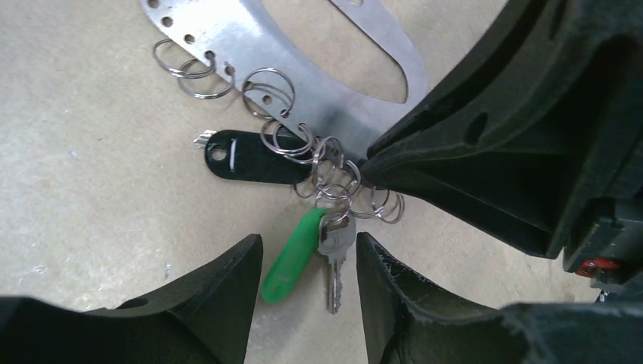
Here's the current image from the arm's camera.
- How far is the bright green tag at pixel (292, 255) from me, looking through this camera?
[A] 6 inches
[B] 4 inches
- [A]
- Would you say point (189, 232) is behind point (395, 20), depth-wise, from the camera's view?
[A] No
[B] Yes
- [A]
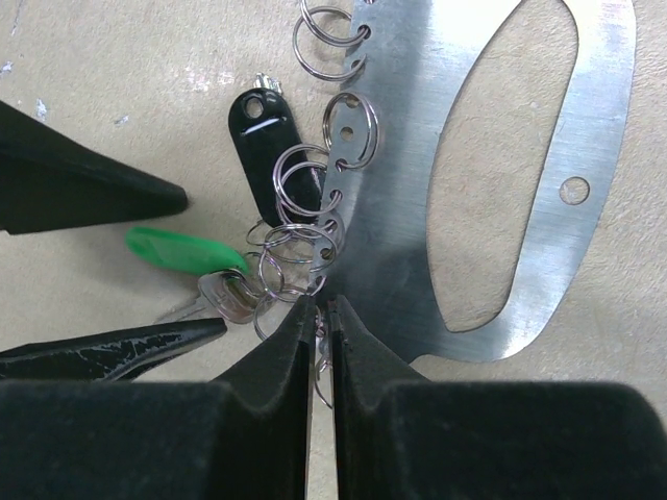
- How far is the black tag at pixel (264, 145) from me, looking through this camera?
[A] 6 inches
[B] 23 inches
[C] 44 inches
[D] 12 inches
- [A]
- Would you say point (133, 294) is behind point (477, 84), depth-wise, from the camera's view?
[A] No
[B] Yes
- [B]
